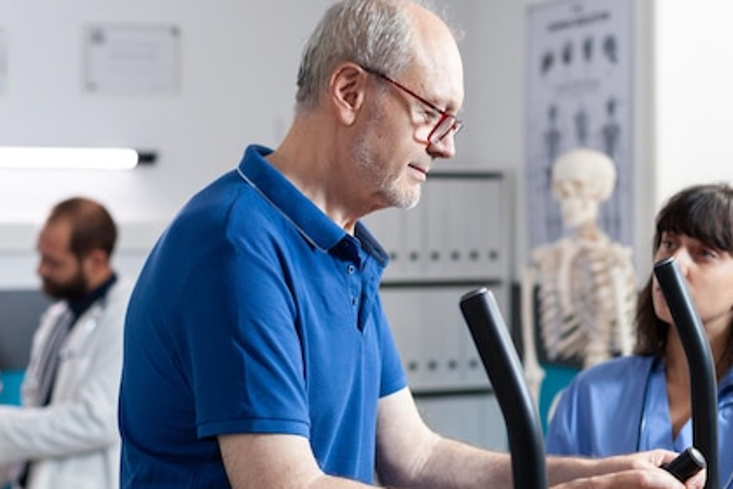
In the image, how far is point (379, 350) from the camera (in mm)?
1889

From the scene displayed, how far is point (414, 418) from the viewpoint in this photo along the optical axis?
2003mm

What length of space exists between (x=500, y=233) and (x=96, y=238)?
4.16 feet

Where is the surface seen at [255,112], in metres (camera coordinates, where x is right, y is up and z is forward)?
(-0.32, 0.38, 4.46)

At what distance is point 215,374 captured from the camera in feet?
5.13

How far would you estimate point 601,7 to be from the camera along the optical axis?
4.02 m

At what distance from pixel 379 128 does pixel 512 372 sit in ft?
1.53

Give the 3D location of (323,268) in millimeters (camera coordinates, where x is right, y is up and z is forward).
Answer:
(-48, -26, 1727)

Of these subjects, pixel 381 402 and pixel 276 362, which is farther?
pixel 381 402

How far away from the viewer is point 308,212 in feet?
5.64

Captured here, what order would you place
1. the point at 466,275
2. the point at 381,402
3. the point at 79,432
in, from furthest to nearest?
1. the point at 466,275
2. the point at 79,432
3. the point at 381,402

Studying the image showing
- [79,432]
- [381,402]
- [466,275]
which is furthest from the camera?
[466,275]

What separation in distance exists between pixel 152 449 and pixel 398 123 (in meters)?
0.46

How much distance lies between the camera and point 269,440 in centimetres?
154

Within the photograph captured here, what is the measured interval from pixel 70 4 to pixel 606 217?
5.19 ft

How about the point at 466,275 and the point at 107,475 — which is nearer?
the point at 107,475

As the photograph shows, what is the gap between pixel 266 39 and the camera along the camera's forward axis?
4.48m

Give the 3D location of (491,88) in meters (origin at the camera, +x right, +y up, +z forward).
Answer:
(0.37, 0.46, 4.57)

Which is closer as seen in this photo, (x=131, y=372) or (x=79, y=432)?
(x=131, y=372)

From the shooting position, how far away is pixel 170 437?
1663 millimetres

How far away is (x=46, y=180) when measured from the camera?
424cm

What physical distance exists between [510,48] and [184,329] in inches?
118

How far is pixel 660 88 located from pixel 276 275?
2346 millimetres
